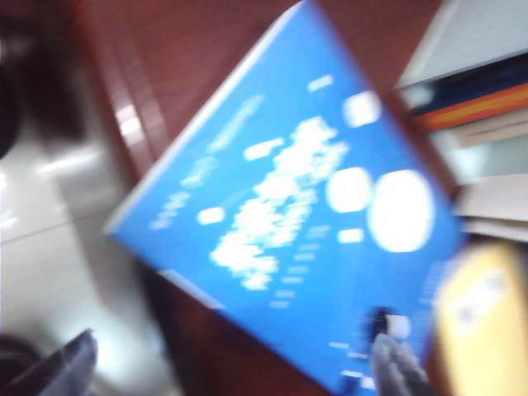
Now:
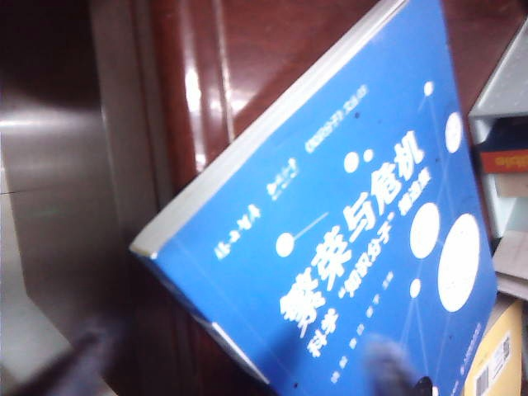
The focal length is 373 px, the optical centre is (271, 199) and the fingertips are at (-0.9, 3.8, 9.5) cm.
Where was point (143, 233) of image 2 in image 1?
[107, 220]
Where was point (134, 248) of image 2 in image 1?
[102, 230]
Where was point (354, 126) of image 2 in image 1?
[254, 126]
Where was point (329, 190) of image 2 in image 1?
[240, 174]
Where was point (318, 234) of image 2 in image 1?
[237, 206]
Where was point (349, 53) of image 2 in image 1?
[239, 76]
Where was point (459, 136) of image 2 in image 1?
[377, 109]
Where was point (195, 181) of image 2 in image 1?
[140, 185]
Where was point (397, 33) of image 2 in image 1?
[280, 50]
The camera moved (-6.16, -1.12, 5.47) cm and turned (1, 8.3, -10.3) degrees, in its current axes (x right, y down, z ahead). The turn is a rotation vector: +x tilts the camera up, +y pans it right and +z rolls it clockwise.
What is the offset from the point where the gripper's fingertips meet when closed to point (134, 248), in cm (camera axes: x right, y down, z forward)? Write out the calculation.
Same point in image 1: (102, 230)
Lens distortion: small
Without the rotation = (102, 230) rotated by (-1, -8.3, 10.3) degrees = (28, 201)
Parallax in x = 28 - 134 = -106 px
Pixels from centre = 28 - 271 = -243 px
Depth = (focal length × move right - pixels from centre × move ahead) / parallax = (373 × (-6.16) - (-243) × 5.47) / (-106) = (-2297.68 - (-1329.21)) / (-106) = -968.47 / (-106) = 9.1 cm
Right of the camera = (x - centre x) × depth / focal length = (134 - 271) × 9.1 / 373 = -3.3 cm
Down from the camera = (y - centre y) × depth / focal length = (248 - 199) × 9.1 / 373 = 1.2 cm
From the fingertips = (right, down, depth) - fingertips = (-3.3, 1.2, 9.1) - (-0.9, 3.8, 9.5) = (-2.4, -2.6, -0.4) cm
Between the fingers? no
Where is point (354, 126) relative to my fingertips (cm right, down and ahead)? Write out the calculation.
Same point in image 1: (254, 126)
Lens distortion: small
Without the rotation = (254, 126) rotated by (-1, -8.3, 10.3) degrees = (213, 125)
Parallax in x = 213 - 354 = -141 px
Pixels from centre = 213 - 271 = -58 px
Depth = (focal length × move right - pixels from centre × move ahead) / parallax = (373 × (-6.16) - (-58) × 5.47) / (-141) = (-2297.68 - (-317.26)) / (-141) = -1980.42 / (-141) = 14.0 cm
Right of the camera = (x - centre x) × depth / focal length = (354 - 271) × 14.0 / 373 = 3.1 cm
Down from the camera = (y - centre y) × depth / focal length = (126 - 199) × 14.0 / 373 = -2.7 cm
From the fingertips = (right, down, depth) - fingertips = (3.1, -2.7, 14.0) - (-0.9, 3.8, 9.5) = (4.0, -6.5, 4.5) cm
Between the fingers? no
